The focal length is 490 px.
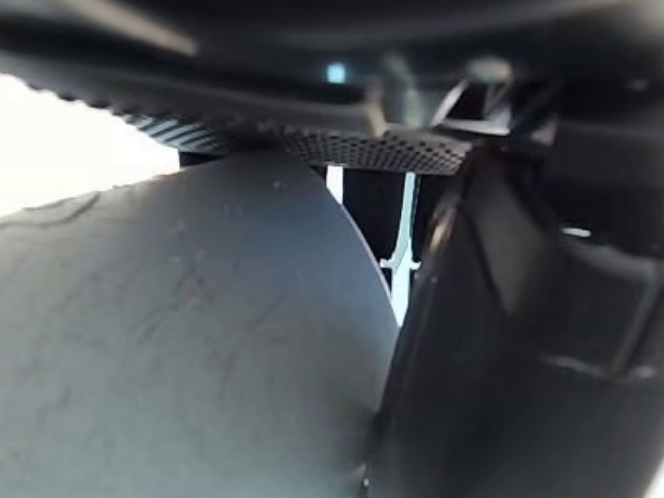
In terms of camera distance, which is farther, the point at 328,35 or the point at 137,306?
the point at 137,306

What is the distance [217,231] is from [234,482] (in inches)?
1.55

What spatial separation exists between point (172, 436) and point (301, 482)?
0.81 inches

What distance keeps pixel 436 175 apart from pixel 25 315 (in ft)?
0.243

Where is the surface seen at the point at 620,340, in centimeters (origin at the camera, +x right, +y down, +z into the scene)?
(3.1, 1.0, 5.0)

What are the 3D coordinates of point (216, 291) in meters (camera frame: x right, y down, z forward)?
(-0.019, 0.007, 0.081)

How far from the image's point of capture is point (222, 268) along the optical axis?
3.22 inches

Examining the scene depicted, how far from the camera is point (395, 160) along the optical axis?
0.090m

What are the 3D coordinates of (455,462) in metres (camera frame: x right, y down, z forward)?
(0.016, 0.028, 0.061)

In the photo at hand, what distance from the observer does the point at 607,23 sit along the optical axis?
0.152ft

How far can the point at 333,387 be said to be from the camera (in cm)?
7.8

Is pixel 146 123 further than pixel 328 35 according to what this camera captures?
Yes

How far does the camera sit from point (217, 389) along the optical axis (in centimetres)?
7.6

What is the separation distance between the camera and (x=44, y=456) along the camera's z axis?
0.228 feet

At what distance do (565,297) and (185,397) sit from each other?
5.6 centimetres

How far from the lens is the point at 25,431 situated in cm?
7.0

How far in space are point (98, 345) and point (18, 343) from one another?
0.42 inches

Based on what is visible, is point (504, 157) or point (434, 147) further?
point (434, 147)

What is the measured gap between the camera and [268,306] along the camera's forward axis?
0.081m

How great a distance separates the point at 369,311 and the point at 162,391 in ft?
0.113

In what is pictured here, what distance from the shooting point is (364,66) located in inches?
2.10
